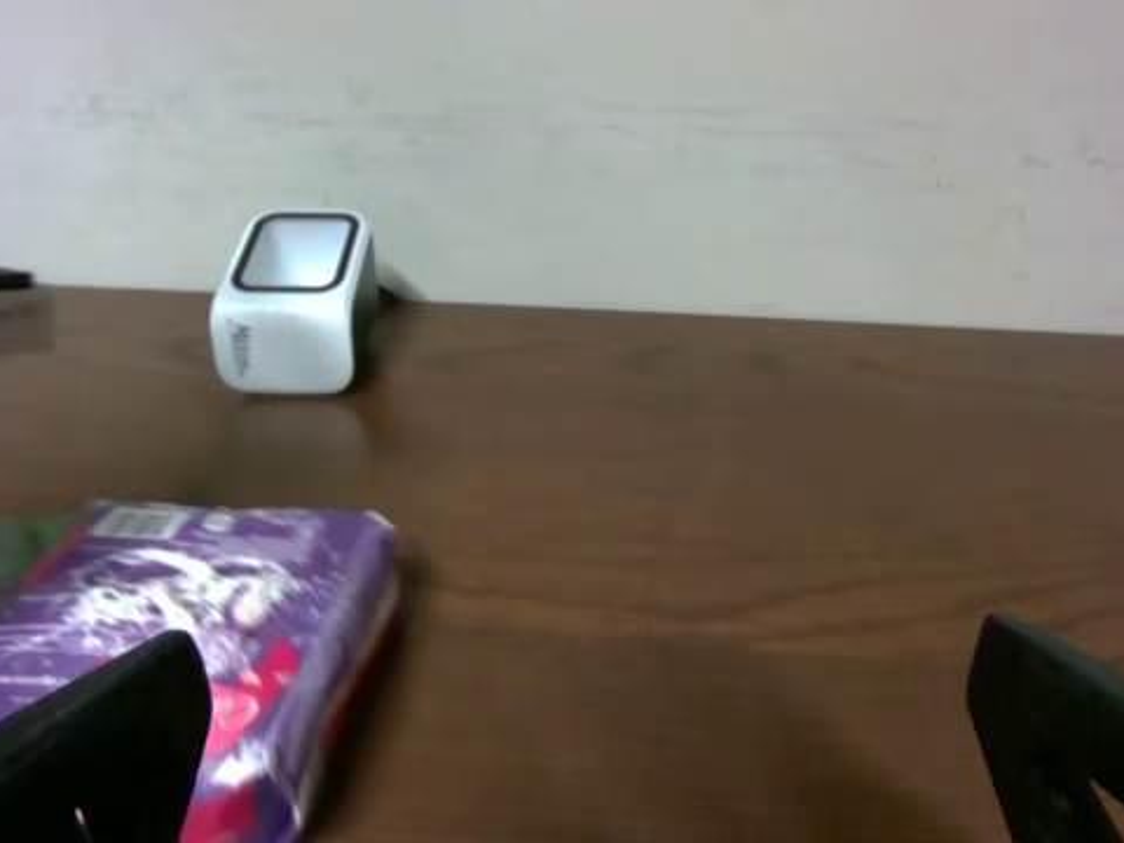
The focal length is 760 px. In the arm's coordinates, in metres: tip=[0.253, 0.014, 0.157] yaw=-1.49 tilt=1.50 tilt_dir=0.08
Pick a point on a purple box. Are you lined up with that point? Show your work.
Purple box: pixel (270, 581)
Where the gripper would land if it went straight down: below the picture
Offset right in the picture ≈ -0.104 m
Offset up in the picture ≈ 0.133 m
Picture right, in the arm's axes = (cos(yaw), sin(yaw)) = (cos(-1.49), sin(-1.49)) = (0.081, -0.997)
Picture up, in the arm's axes = (-sin(yaw), cos(yaw)) = (0.997, 0.081)
Move = offset right · picture right + offset up · picture up = -0.104 · (0.081, -0.997) + 0.133 · (0.997, 0.081) = (0.124, 0.114) m
Goal = tip + move = (0.253, 0.014) + (0.124, 0.114) = (0.377, 0.128) m
Length of the move = √(0.124² + 0.114²) = 0.168 m
Lined up (within 0.02 m)? 0.168 ≥ 0.02, so no
